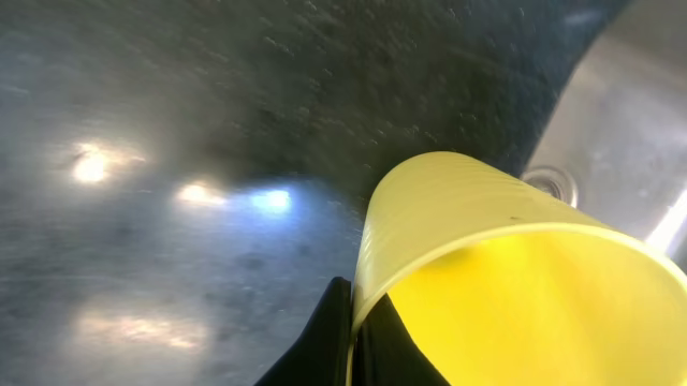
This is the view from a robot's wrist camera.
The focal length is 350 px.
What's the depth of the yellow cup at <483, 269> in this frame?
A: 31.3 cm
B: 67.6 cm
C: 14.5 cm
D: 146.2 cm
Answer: C
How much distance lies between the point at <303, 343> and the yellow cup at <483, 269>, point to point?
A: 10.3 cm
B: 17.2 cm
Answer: A
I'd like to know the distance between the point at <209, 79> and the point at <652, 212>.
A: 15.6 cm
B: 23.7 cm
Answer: B
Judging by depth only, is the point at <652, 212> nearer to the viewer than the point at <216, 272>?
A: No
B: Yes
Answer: A
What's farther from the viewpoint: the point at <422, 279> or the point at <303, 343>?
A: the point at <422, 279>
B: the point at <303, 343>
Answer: A
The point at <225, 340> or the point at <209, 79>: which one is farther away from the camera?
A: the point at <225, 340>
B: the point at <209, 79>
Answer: A
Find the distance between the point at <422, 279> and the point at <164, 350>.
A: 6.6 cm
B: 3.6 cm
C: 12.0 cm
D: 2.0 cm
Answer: C
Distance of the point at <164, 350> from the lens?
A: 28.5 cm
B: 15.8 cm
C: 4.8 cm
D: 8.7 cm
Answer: B
